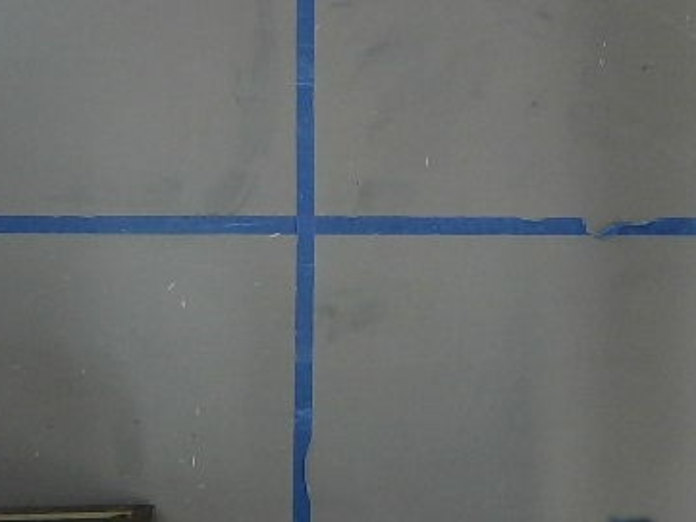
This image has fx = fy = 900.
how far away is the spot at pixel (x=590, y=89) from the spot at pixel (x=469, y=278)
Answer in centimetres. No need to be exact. Approximately 12 cm
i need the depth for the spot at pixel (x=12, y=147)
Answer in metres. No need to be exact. Approximately 0.46 m
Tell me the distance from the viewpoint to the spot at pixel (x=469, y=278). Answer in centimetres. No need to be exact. Approximately 50 cm
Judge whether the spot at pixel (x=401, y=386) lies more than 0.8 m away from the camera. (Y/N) N
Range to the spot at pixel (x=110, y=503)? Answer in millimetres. Approximately 485 mm
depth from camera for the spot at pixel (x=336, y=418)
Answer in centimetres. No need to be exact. Approximately 49 cm
